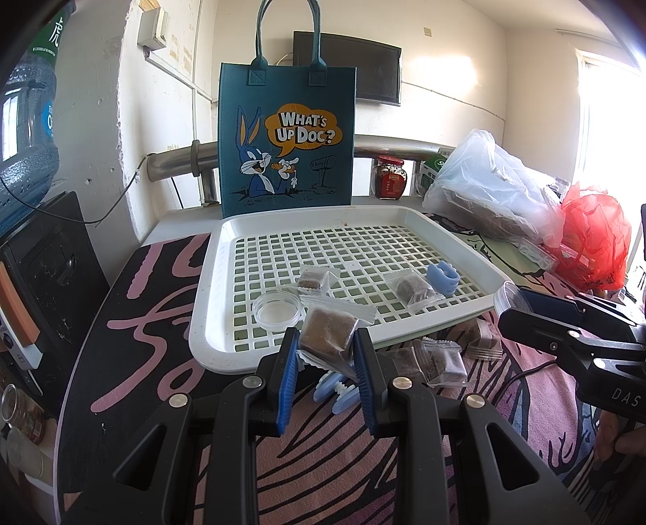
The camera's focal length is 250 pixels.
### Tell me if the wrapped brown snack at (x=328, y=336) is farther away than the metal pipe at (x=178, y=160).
No.

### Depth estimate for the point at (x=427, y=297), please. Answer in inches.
Roughly 8.6 inches.

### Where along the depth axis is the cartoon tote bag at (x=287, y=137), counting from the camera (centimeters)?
About 40.6 centimeters from the camera.

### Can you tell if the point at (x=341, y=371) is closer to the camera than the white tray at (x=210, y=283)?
Yes.

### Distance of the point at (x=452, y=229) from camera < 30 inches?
Yes.

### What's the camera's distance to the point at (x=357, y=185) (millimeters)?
Around 1630 millimeters.

